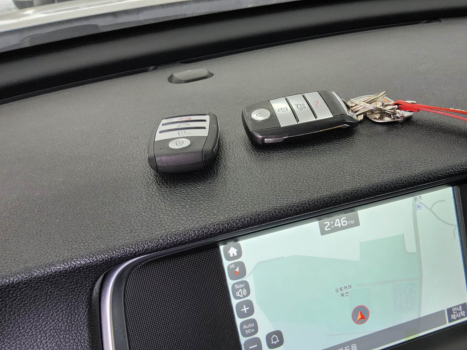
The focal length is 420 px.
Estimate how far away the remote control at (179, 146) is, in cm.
27.9
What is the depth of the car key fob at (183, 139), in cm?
27.9
